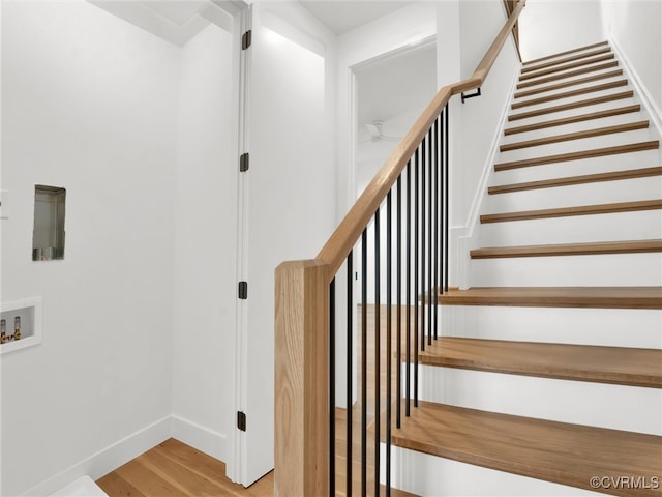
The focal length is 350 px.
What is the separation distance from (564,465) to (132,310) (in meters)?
2.23

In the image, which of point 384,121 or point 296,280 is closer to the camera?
point 296,280

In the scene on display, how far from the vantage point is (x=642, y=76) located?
2.48 metres

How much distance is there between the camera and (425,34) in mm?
2305

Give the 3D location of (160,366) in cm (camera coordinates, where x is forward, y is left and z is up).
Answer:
(231, 112, -77)

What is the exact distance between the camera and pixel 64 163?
184cm

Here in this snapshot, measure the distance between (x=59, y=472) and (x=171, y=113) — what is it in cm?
217

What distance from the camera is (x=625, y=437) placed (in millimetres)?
1038

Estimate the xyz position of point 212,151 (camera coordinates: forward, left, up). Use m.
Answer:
(2.22, 0.75, 0.61)

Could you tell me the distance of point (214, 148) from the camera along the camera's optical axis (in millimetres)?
2213

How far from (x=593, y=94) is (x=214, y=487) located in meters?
3.93

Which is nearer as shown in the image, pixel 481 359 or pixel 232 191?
pixel 481 359

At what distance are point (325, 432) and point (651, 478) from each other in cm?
81

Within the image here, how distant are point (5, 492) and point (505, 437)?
2.11 m

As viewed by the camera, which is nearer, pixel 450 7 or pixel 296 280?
pixel 296 280

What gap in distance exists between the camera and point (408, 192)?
1.26 m

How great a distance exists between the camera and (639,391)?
1051 millimetres

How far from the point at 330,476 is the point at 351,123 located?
2.37m

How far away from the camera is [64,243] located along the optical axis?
184 centimetres

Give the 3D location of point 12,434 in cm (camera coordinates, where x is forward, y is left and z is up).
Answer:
(160, 145, -84)

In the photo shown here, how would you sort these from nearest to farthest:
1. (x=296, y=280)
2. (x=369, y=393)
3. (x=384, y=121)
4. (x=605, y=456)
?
(x=296, y=280) < (x=605, y=456) < (x=369, y=393) < (x=384, y=121)

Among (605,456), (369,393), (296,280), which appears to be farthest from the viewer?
(369,393)

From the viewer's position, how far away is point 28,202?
1689 millimetres
